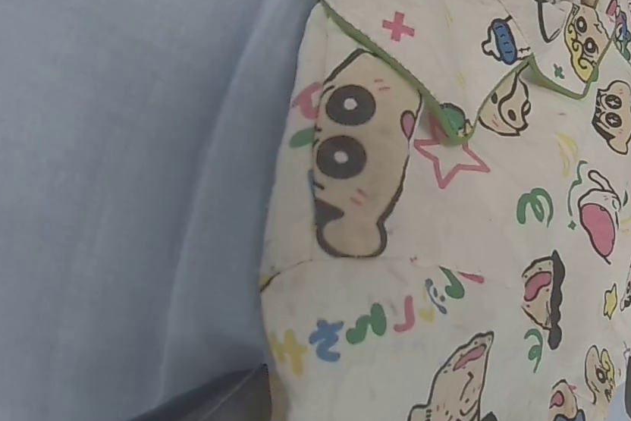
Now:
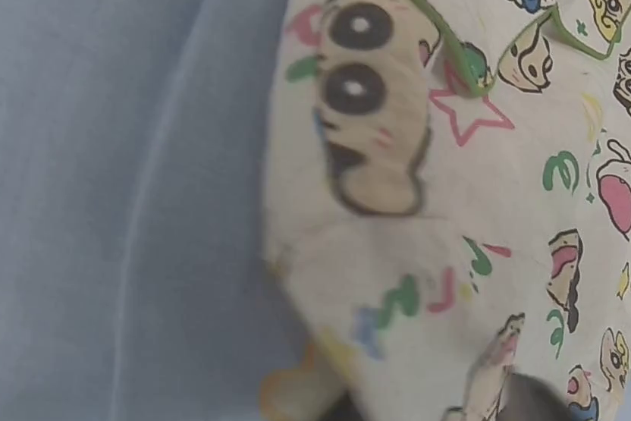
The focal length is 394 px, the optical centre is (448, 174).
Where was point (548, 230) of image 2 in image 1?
[523, 259]
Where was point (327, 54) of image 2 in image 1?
[322, 128]
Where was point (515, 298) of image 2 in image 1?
[486, 318]
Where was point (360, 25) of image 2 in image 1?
[350, 104]
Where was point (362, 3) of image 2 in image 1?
[352, 85]
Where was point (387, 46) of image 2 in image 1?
[370, 122]
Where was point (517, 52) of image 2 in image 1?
[497, 99]
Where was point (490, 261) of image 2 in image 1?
[463, 287]
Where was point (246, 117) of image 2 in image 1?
[267, 176]
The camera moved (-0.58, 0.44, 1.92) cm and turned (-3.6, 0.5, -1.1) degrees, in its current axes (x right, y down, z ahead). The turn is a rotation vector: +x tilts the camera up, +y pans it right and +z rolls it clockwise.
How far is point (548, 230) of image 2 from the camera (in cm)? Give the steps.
In image 1: (523, 259)
Lens distortion: small
Without the rotation = (523, 259) rotated by (3.6, -0.5, 1.1) degrees = (517, 235)
Disparity in x = 517 - 548 = -31 px
Pixels from centre = 517 - 448 = 69 px
Depth = (focal length × move right - pixels from centre × move ahead) / disparity = (394 × (-0.58) - 69 × 1.92) / (-31) = (-228.52 - 132.48) / (-31) = -361 / (-31) = 11.6 cm
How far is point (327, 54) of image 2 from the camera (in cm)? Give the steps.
In image 1: (322, 128)
Lens distortion: small
Without the rotation = (322, 128) rotated by (3.6, -0.5, 1.1) degrees = (318, 100)
Disparity in y = 100 - 54 = 46 px
Pixels from centre = 100 - 174 = -74 px
Depth = (focal length × move down - pixels from centre × move ahead) / disparity = (394 × 0.44 - (-74) × 1.92) / 46 = (173.36 - (-142.08)) / 46 = 315.44 / 46 = 6.9 cm
